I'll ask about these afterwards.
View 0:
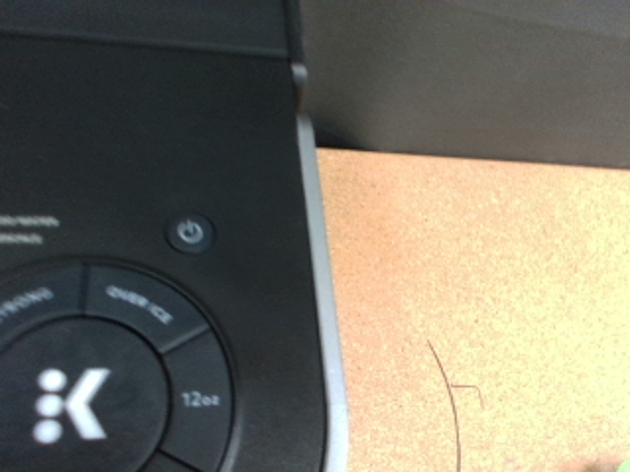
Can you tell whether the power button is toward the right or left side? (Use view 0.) left
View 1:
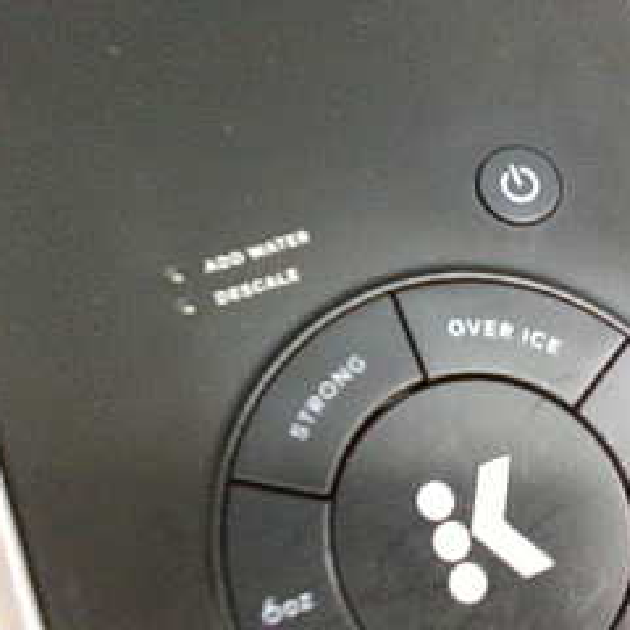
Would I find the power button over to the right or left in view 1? right
